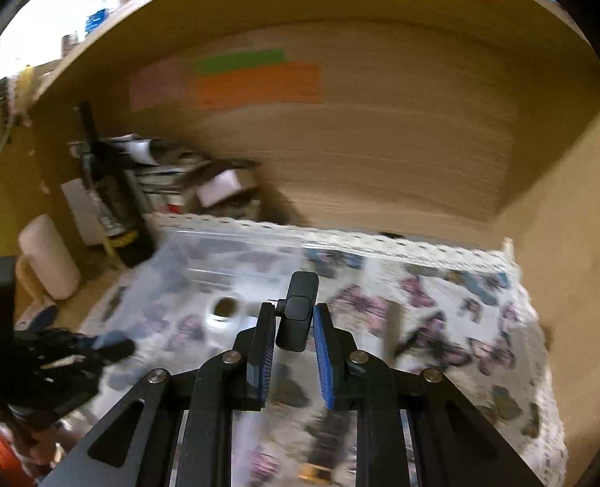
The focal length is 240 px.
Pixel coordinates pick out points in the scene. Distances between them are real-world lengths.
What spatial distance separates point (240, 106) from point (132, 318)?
35.2 centimetres

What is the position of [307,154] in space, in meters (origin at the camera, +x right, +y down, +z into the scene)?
(0.012, -0.141, 0.365)

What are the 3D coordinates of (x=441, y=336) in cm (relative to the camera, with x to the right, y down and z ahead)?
(16.3, 10.3, 22.8)

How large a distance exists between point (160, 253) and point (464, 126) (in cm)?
44.2

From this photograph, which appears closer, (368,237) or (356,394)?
(356,394)

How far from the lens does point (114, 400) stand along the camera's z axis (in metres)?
0.161

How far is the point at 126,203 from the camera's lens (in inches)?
11.84

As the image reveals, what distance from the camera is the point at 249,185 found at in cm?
38.4

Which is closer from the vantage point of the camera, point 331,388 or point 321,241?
point 331,388

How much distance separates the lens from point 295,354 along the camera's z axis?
0.744 feet

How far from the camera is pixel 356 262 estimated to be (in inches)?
12.98

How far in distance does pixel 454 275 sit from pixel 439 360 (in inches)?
5.52

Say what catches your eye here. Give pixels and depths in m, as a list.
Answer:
- butterfly cloth [436, 306]: 0.260 m
- small black key fob [298, 318]: 0.116 m

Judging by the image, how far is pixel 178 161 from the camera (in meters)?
0.348

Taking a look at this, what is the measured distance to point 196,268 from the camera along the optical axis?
0.323 m

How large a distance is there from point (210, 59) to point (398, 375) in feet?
1.452

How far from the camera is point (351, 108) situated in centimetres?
30.4
